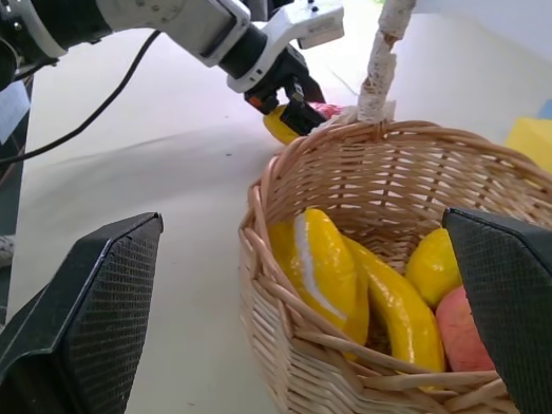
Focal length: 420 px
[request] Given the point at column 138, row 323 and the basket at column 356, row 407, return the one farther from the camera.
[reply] basket at column 356, row 407
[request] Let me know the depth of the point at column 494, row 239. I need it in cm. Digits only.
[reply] 8.2
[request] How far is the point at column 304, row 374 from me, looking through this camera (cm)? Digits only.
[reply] 17.4
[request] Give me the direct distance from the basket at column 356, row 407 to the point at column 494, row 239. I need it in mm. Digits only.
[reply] 102
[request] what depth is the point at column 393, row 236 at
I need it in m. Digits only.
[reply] 0.312
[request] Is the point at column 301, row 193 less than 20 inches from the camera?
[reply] yes
